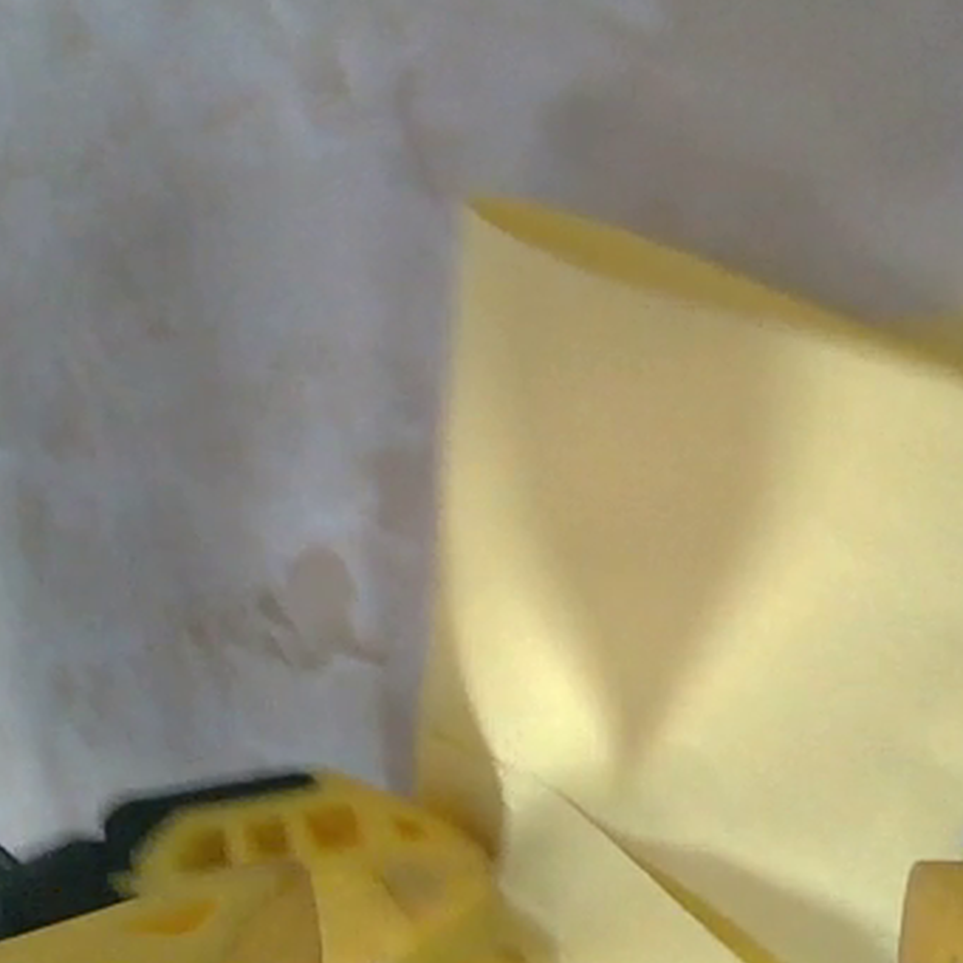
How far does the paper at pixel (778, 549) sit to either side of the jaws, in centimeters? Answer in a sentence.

The lateral move that lines the hand up with the paper at pixel (778, 549) is 2.4 cm to the right.

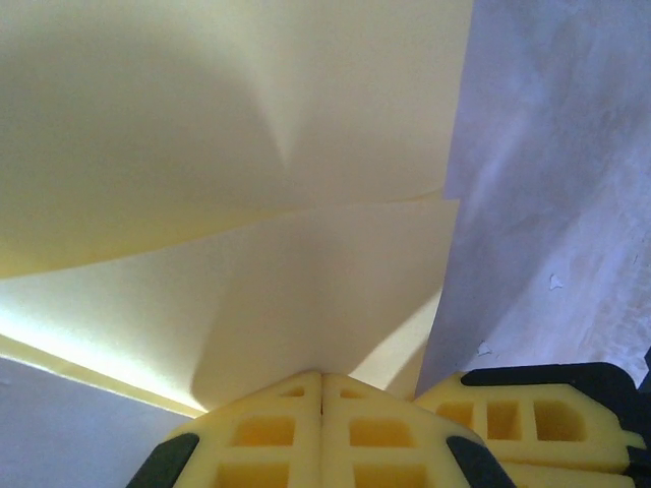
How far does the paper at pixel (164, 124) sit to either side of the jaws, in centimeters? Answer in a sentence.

The lateral move that lines the hand up with the paper at pixel (164, 124) is 2.3 cm to the left.

